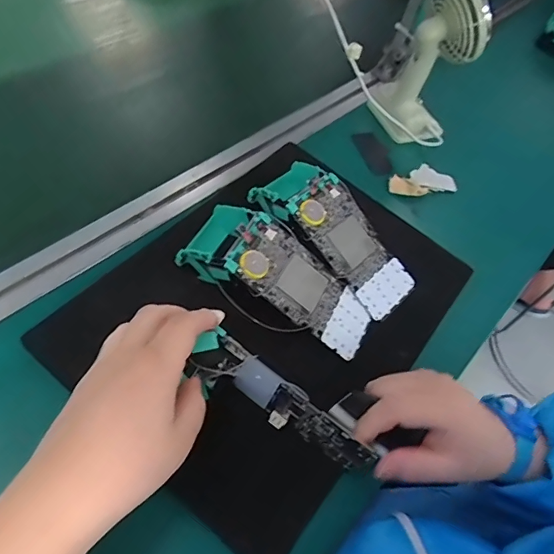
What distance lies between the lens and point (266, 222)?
0.41 meters

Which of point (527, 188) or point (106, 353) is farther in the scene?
point (527, 188)

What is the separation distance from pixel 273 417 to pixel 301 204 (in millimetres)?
192

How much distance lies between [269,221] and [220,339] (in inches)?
5.28

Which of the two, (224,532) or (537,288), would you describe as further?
(537,288)

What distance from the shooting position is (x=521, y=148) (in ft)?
2.86

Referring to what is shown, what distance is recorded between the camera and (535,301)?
121.6 cm

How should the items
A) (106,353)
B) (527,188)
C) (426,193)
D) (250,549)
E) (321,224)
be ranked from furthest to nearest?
(527,188) → (426,193) → (321,224) → (250,549) → (106,353)

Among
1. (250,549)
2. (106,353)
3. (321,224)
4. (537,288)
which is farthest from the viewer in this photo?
(537,288)

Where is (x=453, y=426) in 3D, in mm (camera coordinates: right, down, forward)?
(118, 100, 317)

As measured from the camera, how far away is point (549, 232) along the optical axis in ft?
3.57

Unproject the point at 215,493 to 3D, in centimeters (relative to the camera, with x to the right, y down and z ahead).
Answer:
(-4.9, 17.2, 38.0)

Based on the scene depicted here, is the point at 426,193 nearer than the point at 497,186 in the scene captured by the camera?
Yes

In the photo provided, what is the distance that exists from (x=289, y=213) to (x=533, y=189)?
764 mm

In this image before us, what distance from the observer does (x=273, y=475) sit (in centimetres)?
39.2

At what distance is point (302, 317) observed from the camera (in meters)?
0.40

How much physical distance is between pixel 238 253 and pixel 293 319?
0.232ft

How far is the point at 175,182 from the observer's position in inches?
19.79

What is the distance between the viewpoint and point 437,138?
0.58m

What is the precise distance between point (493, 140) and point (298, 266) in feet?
2.07

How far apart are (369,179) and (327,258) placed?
149mm

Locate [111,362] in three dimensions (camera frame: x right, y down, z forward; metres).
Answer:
(-0.094, 0.049, 0.272)

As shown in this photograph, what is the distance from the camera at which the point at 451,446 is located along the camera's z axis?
31.1 cm
